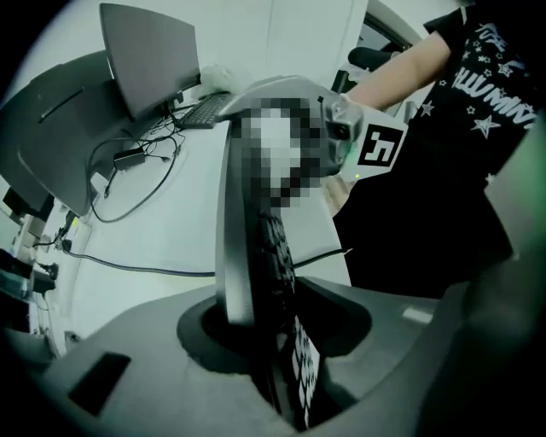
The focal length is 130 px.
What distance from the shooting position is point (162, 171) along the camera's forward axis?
0.789ft

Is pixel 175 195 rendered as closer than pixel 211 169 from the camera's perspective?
Yes

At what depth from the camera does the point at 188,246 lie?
17.1cm

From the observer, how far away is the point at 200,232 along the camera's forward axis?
0.604ft

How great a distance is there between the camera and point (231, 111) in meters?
0.094

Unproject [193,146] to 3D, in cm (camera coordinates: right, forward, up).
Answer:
(-22.4, 29.9, 19.6)

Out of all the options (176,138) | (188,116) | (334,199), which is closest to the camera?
(176,138)

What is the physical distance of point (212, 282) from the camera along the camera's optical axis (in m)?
0.151

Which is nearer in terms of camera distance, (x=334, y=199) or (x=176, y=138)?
(x=176, y=138)

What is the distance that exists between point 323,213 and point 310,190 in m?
0.056

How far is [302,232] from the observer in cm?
20.4

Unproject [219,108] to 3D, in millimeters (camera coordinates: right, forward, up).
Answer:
(-224, 418, 447)

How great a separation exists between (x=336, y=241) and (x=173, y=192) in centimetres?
31.9

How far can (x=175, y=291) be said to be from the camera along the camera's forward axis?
13.6cm

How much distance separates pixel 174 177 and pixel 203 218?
0.142m

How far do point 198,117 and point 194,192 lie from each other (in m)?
0.367

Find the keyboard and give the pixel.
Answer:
(275, 248)

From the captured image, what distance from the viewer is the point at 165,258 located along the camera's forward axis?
156mm
